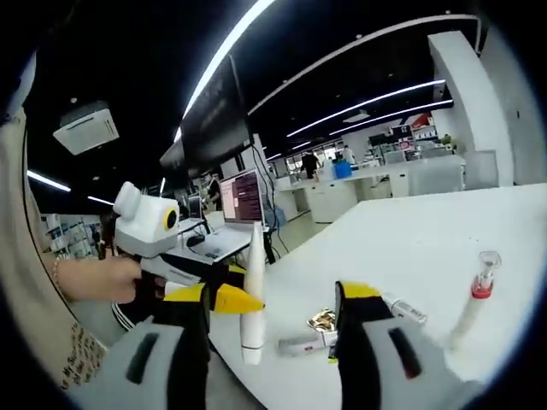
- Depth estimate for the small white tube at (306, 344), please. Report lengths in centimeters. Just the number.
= 23.8
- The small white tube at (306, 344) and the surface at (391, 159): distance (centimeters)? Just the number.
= 370.7
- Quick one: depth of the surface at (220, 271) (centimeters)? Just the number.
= 20.9
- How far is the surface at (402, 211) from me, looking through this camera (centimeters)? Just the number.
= 71.3
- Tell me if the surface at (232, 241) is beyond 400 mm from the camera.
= yep
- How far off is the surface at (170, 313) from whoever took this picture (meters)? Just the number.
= 0.066
